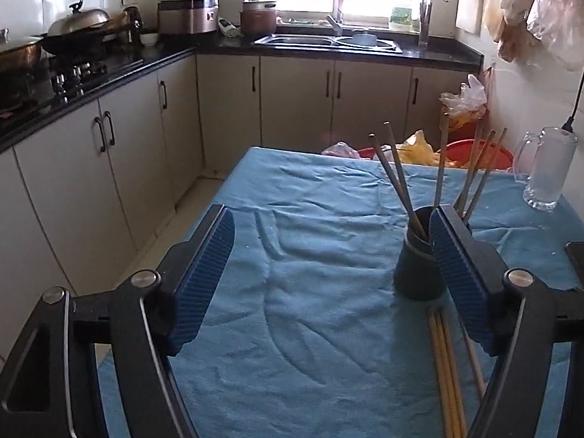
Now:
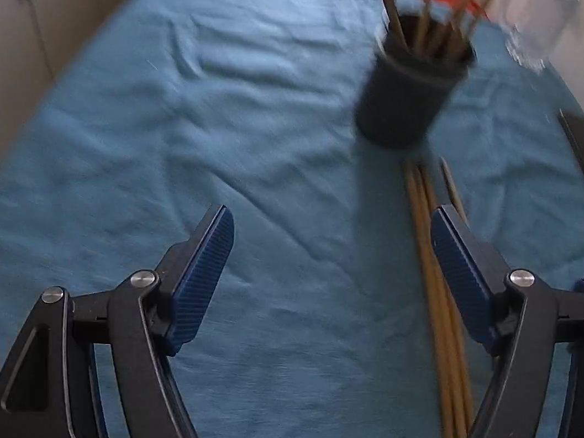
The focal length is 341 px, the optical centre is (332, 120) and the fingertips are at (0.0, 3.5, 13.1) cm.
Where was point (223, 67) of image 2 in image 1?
[298, 249]
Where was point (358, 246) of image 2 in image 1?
[394, 363]
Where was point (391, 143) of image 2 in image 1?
[419, 297]
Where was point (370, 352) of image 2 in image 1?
[400, 423]
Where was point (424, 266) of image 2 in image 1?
[439, 374]
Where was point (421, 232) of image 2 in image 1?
[438, 353]
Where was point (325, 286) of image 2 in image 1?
[372, 386]
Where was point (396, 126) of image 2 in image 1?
[421, 286]
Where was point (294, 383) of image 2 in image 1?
out of view
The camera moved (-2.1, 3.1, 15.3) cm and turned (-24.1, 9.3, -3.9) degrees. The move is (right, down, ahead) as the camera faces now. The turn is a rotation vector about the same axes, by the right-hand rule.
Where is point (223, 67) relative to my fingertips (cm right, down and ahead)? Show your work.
In image 1: (298, 249)
Lens distortion: too large to triangulate
Estimated depth ≈ 33.3 cm
Right of the camera ≈ -11.2 cm
Down from the camera ≈ -5.4 cm
Offset = (right, down, depth) - fingertips = (-11.2, -5.4, 33.3) - (0.0, 3.5, 13.1) = (-11.2, -8.9, 20.2) cm
Between the fingers? no
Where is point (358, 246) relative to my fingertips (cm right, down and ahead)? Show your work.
In image 1: (394, 363)
Lens distortion: too large to triangulate
Estimated depth ≈ 23.0 cm
Right of the camera ≈ 1.8 cm
Down from the camera ≈ 8.9 cm
Offset = (right, down, depth) - fingertips = (1.8, 8.9, 23.0) - (0.0, 3.5, 13.1) = (1.8, 5.4, 9.9) cm
Between the fingers? no
